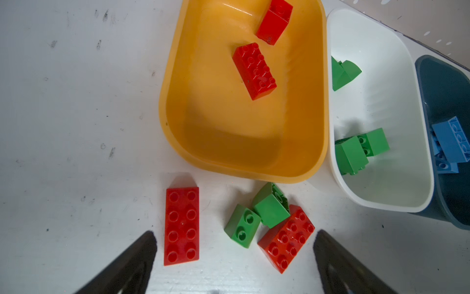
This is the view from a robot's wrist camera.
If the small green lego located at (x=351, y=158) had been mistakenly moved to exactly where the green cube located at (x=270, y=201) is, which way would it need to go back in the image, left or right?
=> right
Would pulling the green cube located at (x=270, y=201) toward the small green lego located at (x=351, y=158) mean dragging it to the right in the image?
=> yes
